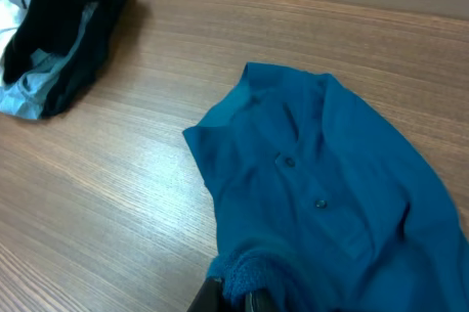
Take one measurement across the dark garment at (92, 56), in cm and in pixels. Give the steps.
Actual size ≈ 4.3 cm
Opposite edges: (78, 49), (103, 63)
Apparent size = sqrt((103 - 78)^2 + (63 - 49)^2) = 29 px
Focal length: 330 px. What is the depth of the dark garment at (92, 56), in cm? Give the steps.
Distance = focal length * actual size / apparent size = 330 * 4.3 / 29 = 48.9 cm
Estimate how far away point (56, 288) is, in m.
0.406
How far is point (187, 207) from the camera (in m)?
0.402
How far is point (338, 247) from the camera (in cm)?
31.8
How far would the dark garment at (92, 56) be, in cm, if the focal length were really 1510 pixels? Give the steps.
Distance = focal length * actual size / apparent size = 1510 * 4.3 / 29 = 223.9 cm
